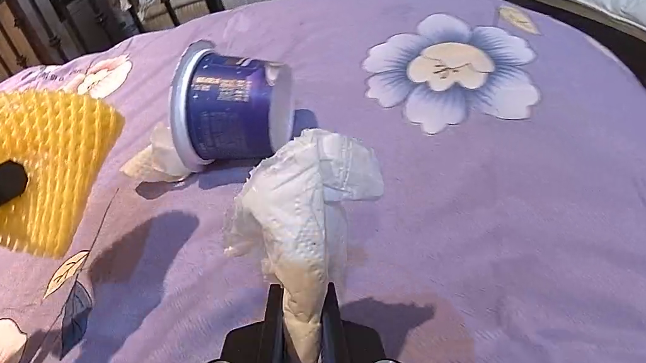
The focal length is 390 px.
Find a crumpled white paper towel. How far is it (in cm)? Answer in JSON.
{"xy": [307, 204], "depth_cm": 10.3}
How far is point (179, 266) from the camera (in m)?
0.218
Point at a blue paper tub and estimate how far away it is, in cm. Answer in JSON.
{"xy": [231, 109], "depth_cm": 22.5}
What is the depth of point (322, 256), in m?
0.103
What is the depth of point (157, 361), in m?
0.174
